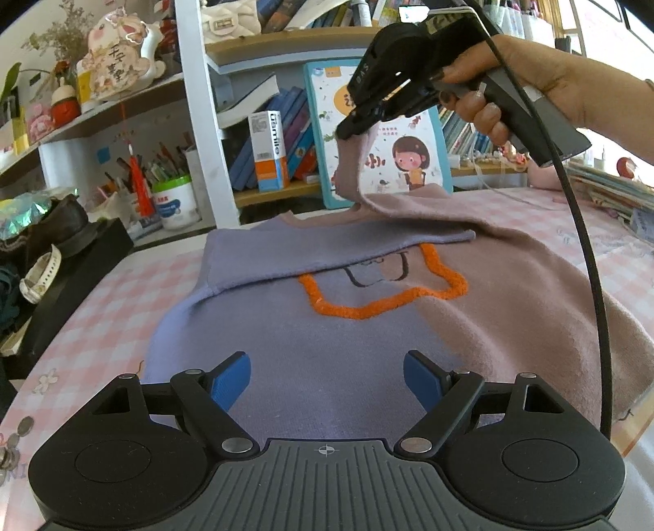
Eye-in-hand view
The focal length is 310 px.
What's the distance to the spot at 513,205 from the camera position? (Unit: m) 0.451
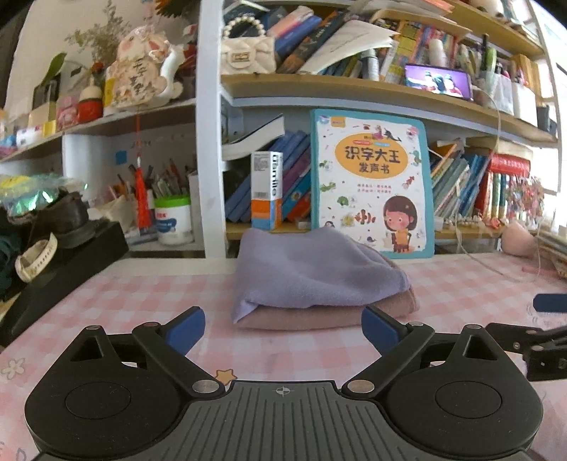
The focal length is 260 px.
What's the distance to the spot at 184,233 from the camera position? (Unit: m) 0.534
